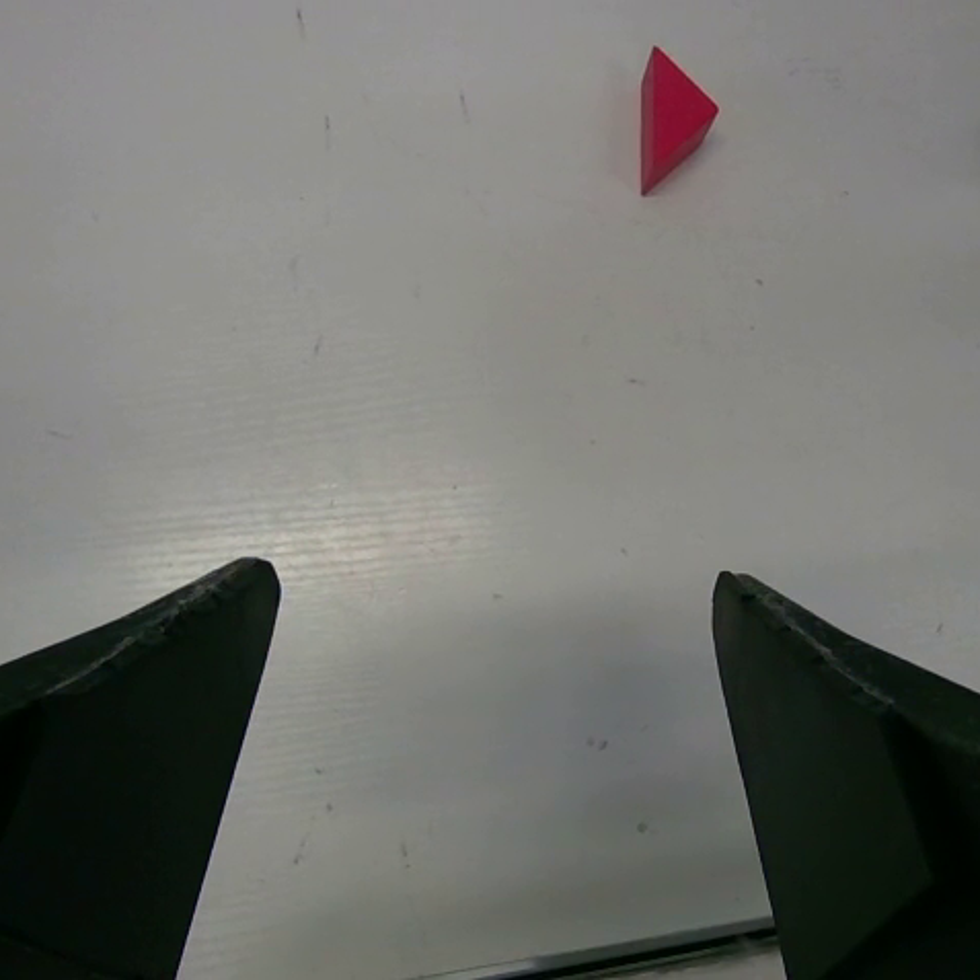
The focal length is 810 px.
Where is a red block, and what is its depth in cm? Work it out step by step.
Pixel: (679, 116)
Opposite edges: (642, 121), (711, 121)
Size in pixels = 711 − 642 = 69 px
Actual size ≈ 3.0 cm
Depth = focal length × actual size ÷ size in pixels = 810 × 3.0 ÷ 69 = 35.2 cm
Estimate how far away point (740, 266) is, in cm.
37.6
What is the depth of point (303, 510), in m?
0.348
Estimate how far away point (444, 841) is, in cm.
33.7
